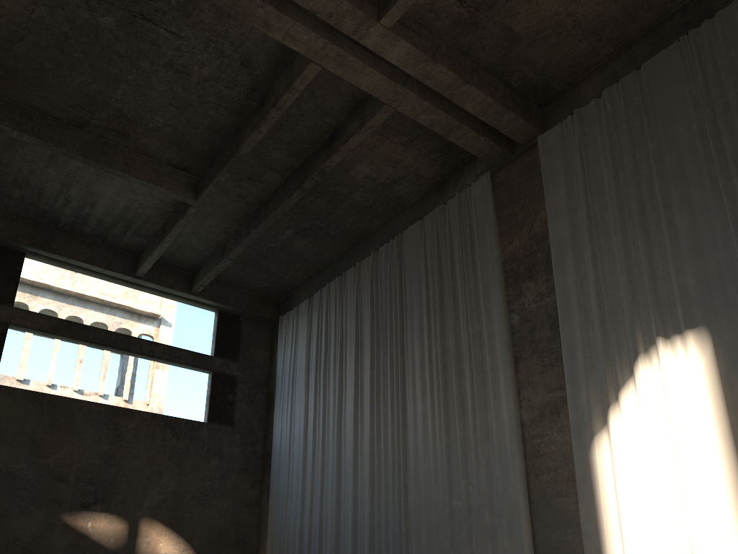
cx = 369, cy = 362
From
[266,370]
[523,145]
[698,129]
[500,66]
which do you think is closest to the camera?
[698,129]

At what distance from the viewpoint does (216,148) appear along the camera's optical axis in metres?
12.0

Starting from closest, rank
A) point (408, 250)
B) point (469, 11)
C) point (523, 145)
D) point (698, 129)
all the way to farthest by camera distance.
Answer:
point (698, 129), point (469, 11), point (523, 145), point (408, 250)

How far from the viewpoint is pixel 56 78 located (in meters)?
10.4

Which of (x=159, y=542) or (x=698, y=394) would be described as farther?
(x=159, y=542)

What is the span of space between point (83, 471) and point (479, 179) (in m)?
10.2

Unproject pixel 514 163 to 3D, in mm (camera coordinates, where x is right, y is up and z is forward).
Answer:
(2601, 3550, 11289)

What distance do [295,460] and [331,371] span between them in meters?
2.30

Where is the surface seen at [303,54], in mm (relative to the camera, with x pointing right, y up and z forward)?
(-960, 4531, 9318)

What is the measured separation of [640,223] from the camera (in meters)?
8.67

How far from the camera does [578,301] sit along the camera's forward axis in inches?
364

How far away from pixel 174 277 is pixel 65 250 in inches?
100

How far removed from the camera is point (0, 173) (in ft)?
41.6

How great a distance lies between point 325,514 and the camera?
13258 millimetres

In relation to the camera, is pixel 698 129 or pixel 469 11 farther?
pixel 469 11

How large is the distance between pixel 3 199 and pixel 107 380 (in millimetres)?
28526

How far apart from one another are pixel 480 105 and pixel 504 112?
456 mm

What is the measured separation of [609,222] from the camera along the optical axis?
918cm

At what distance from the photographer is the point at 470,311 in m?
11.0

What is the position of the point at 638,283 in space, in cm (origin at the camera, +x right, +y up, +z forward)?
(365, 107, 859)

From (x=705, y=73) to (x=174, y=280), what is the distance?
12.2m

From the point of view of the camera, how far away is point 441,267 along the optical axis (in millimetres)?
12098

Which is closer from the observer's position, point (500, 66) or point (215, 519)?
point (500, 66)
